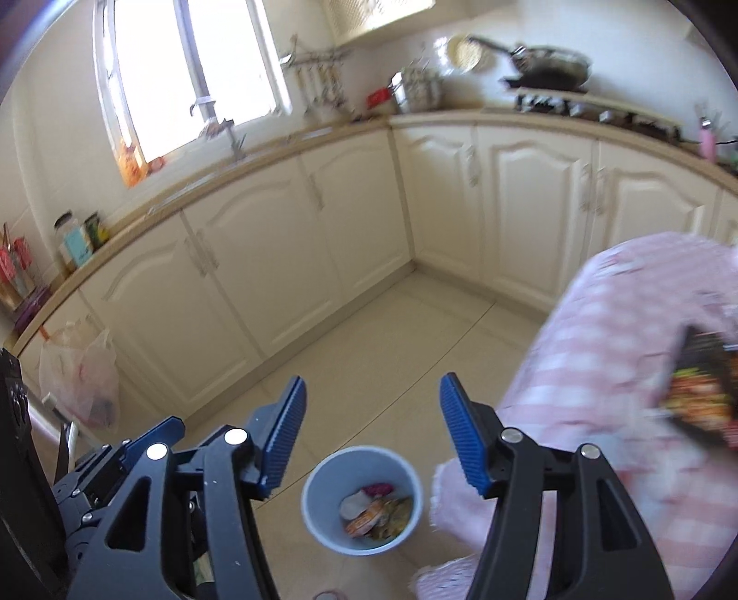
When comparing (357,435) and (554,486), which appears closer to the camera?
(554,486)

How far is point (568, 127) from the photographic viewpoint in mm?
510

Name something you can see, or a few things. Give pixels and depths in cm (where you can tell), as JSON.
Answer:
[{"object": "pink checked tablecloth", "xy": [614, 351], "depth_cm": 11.9}, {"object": "plastic bag", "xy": [78, 378]}, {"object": "pot", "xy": [417, 90], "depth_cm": 107.1}, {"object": "stove", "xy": [586, 111]}, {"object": "dark snack packet", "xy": [705, 388]}]

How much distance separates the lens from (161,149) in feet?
3.170

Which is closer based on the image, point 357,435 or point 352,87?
point 357,435

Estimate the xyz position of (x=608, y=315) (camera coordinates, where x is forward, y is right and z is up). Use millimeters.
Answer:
(139, 155, -4)

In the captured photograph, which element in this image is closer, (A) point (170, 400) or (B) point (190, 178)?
(A) point (170, 400)

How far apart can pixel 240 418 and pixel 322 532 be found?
67.6 centimetres

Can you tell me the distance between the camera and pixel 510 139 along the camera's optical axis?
2.225 ft

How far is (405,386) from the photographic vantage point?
96.0 centimetres

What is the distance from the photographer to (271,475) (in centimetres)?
7.1

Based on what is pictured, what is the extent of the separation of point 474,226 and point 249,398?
1.118 metres

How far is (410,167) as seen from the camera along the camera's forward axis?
107.3 centimetres

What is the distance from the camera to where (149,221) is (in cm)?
60.3

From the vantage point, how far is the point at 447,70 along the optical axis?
108.0 centimetres

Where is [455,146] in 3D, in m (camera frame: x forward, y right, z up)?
(0.852, 0.291, 0.569)

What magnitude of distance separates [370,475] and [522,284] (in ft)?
2.799

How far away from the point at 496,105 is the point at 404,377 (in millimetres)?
1360
